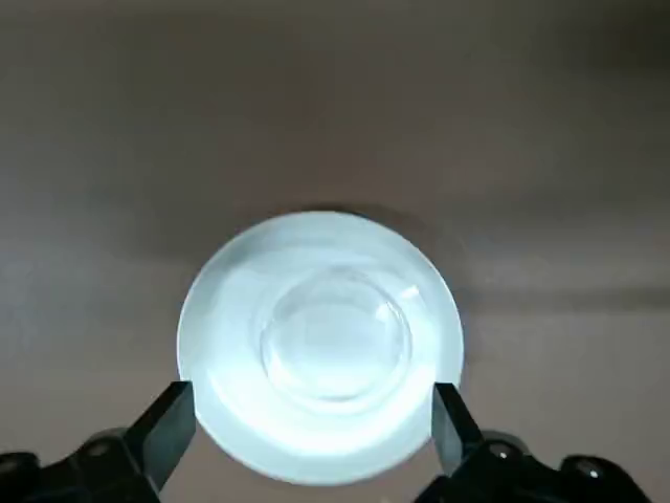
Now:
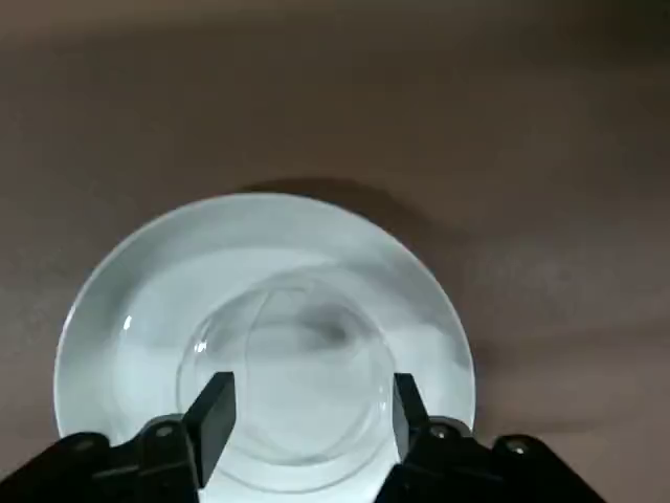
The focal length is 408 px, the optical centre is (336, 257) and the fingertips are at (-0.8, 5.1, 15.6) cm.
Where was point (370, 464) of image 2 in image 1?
[387, 400]
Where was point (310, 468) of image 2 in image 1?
[343, 403]
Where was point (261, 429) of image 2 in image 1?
[309, 374]
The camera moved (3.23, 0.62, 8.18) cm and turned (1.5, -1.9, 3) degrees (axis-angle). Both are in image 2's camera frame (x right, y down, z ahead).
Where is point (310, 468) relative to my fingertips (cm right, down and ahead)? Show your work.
Match in image 1: (343, 403)
Lens distortion: small
With the camera's turn undone = (343, 403) rotated by (-1.5, 1.9, -3) degrees = (365, 414)
Disparity in x = 365 − 310 = 55 px
Pixels from centre = 365 − 336 = 29 px
Depth = (focal length × move right − pixels from centre × move ahead) ÷ disparity = (408 × 3.23 − 29 × 8.18) ÷ 55 = (1317.84 − 237.22) ÷ 55 = 1080.62 ÷ 55 = 19.6 cm
Right of the camera ≈ -1.3 cm
Down from the camera ≈ 10.3 cm
Offset = (right, down, depth) − fingertips = (-1.3, 10.3, 19.6) − (-0.8, 5.1, 15.6) = (-0.5, 5.2, 4.0) cm
Would closing now pinch that exact spot? no
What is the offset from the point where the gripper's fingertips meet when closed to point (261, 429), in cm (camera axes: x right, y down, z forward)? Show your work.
Match in image 1: (309, 374)
Lens distortion: small
With the camera's turn undone = (309, 374) rotated by (-1.5, 1.9, -3) degrees = (329, 386)
Disparity in x = 329 − 261 = 68 px
Pixels from centre = 329 − 336 = -7 px
Depth = (focal length × move right − pixels from centre × move ahead) ÷ disparity = (408 × 3.23 − (-7) × 8.18) ÷ 68 = (1317.84 − (-57.26)) ÷ 68 = 1375.1 ÷ 68 = 20.2 cm
Right of the camera = (x − centre x) × depth ÷ focal length = (261 − 336) × 20.2 ÷ 408 = -3.7 cm
Down from the camera = (y − centre y) × depth ÷ focal length = (429 − 257) × 20.2 ÷ 408 = 8.5 cm
Offset = (right, down, depth) − fingertips = (-3.7, 8.5, 20.2) − (-0.8, 5.1, 15.6) = (-2.9, 3.4, 4.6) cm
Would closing now pinch that exact spot? no
